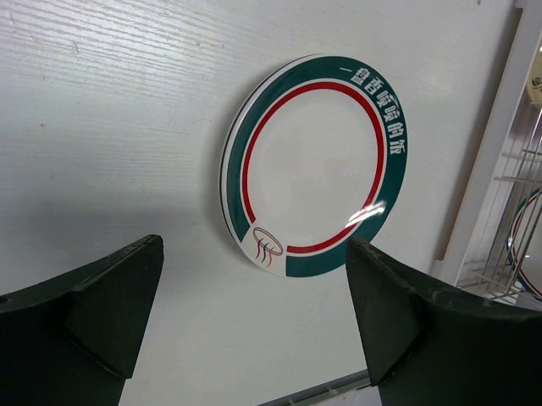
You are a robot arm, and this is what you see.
In the approach direction, what's the distance between the fingertips and the plate at 313,165? Round it.

~14 centimeters.

Is the gripper lined up with the plate at 313,165 to within 4.9 centimeters?

No.

